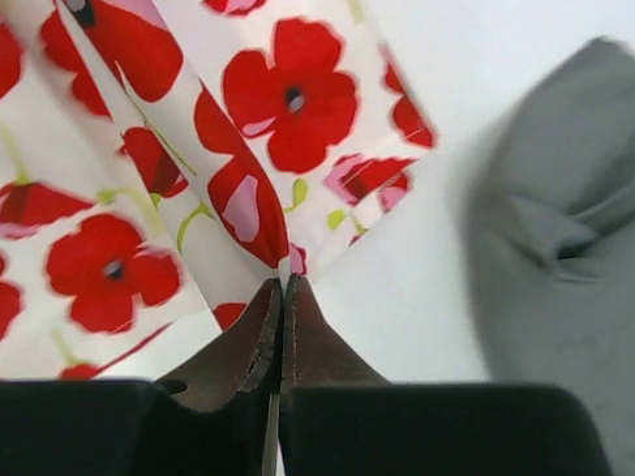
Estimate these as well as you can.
Tell me the distance from the viewpoint to the spot at <0, 142>. Round it. Reply in plain English. -> The spot at <0, 142> has a depth from the camera of 0.21 m.
Could you estimate how far the spot at <264, 116> is from the camera? Round it. Reply in plain English. -> The spot at <264, 116> sits 0.25 m from the camera.
what is distance of the spot at <576, 373> to the camera
Round it. Reply in plain English. -> The z-distance from the camera to the spot at <576, 373> is 0.32 m.
Looking at this photo, is the spot at <95, 218> farther from the camera than the spot at <476, 123>? -> No
Tell me how far into the scene the spot at <557, 8> sits, measured from the camera. Round it. Reply in plain English. -> The distance between the lens and the spot at <557, 8> is 0.29 m.
Depth of the spot at <11, 291> from the viewer? Round it. Reply in plain English. -> The depth of the spot at <11, 291> is 0.23 m.
